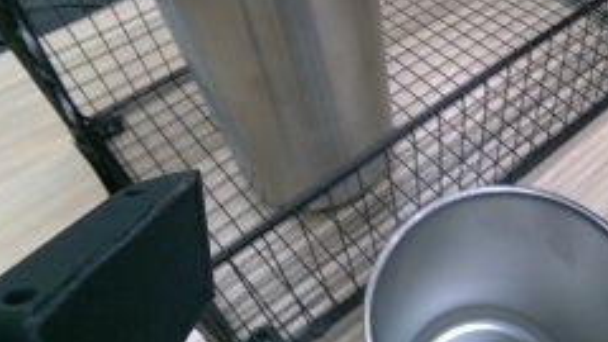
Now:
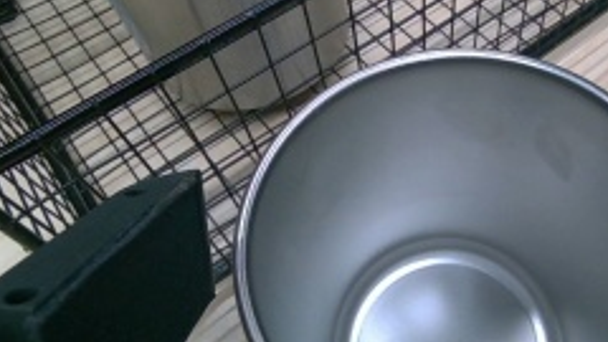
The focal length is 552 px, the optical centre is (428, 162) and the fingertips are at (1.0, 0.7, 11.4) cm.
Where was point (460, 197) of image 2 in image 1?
[498, 282]
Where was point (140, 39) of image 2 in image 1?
[234, 146]
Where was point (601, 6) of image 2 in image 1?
[595, 112]
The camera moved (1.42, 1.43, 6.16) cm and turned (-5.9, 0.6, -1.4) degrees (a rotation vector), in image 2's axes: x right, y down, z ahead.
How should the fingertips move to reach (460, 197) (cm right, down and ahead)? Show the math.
Match in image 1: (498, 282)
Lens distortion: small
With the camera's turn undone = (498, 282) rotated by (5.9, -0.6, 1.4) degrees = (489, 225)
Shift in x = 489 - 460 = 29 px
Pixels from centre = 489 - 428 = 61 px
Depth = (focal length · move right - pixels from centre · move ahead) / shift = (552 · 1.42 - 61 · 6.16) / 29 = (783.84 - 375.76) / 29 = 408.08 / 29 = 14.1 cm
Right of the camera = (x - centre x) · depth / focal length = (460 - 428) · 14.1 / 552 = 0.8 cm
Down from the camera = (y - centre y) · depth / focal length = (197 - 162) · 14.1 / 552 = 0.9 cm
From the fingertips = (right, down, depth) - fingertips = (0.8, 0.9, 14.1) - (1.0, 0.7, 11.4) = (-0.2, 0.2, 2.7) cm
Between the fingers? no
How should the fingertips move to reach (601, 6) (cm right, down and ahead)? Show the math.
Match in image 1: (595, 112)
Lens distortion: small
With the camera's turn undone = (595, 112) rotated by (5.9, -0.6, 1.4) degrees = (593, 58)
Shift in y = 58 - 6 = 52 px
Pixels from centre = 58 - 162 = -104 px
Depth = (focal length · move down - pixels from centre · move ahead) / shift = (552 · 1.43 - (-104) · 6.16) / 52 = (789.36 - (-640.64)) / 52 = 1430 / 52 = 27.5 cm
Right of the camera = (x - centre x) · depth / focal length = (601 - 428) · 27.5 / 552 = 8.6 cm
Down from the camera = (y - centre y) · depth / focal length = (6 - 162) · 27.5 / 552 = -7.8 cm
From the fingertips = (right, down, depth) - fingertips = (8.6, -7.8, 27.5) - (1.0, 0.7, 11.4) = (7.6, -8.5, 16.1) cm
Between the fingers? no
